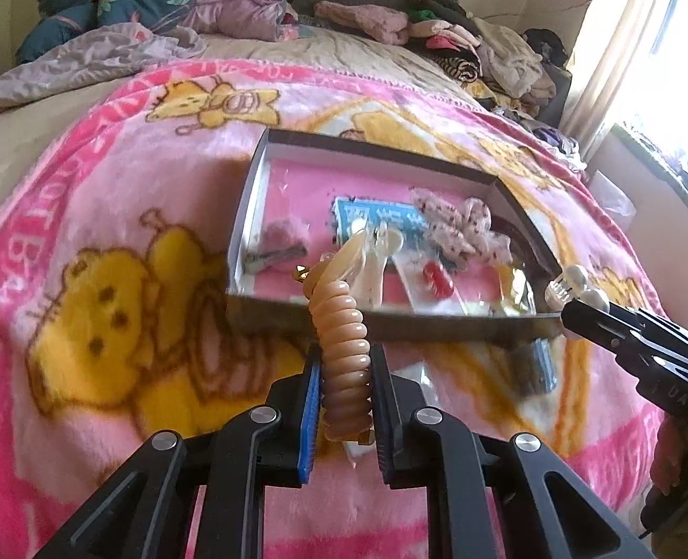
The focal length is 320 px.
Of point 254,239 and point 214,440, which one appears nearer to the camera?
point 214,440

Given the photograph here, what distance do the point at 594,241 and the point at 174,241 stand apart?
61.7 centimetres

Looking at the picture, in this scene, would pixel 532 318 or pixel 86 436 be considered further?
pixel 532 318

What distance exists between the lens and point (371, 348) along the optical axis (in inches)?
4.52

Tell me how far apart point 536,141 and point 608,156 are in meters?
1.230

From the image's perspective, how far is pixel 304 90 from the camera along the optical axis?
513mm

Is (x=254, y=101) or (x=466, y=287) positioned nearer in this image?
(x=466, y=287)

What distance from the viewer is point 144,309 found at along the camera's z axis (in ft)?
0.610

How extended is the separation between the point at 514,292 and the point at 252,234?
0.777 feet

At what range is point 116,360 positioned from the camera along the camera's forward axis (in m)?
0.158

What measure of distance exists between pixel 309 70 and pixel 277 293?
611 mm

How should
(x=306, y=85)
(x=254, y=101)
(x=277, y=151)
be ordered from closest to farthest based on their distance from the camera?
(x=277, y=151) → (x=254, y=101) → (x=306, y=85)

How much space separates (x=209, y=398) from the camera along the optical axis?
0.168 meters

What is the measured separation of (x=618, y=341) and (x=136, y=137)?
1.618 feet

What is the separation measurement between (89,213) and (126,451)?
0.212 metres

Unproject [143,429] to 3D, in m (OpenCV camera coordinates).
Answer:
(-0.112, 0.084, 0.141)

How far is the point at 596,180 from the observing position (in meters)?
1.274

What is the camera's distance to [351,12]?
3.937ft

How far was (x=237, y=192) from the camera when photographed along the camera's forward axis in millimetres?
283

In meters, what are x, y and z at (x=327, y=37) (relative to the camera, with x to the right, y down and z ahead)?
(-0.070, -1.031, 1.100)

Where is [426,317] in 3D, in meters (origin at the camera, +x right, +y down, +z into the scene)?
(0.051, 0.024, 0.196)

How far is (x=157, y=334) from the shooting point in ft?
0.587

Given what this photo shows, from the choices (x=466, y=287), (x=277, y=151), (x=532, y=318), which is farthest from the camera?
(x=277, y=151)
